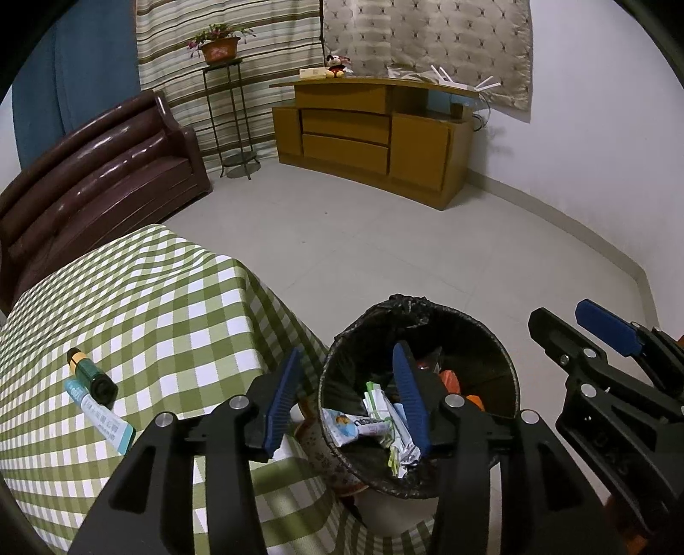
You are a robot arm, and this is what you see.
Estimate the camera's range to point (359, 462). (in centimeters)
19.8 centimeters
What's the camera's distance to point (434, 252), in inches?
40.6 inches
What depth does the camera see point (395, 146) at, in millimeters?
1137 millimeters
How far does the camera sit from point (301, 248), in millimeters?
1072 millimeters
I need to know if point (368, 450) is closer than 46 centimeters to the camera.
yep
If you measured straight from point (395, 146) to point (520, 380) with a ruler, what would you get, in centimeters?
112.9 centimeters
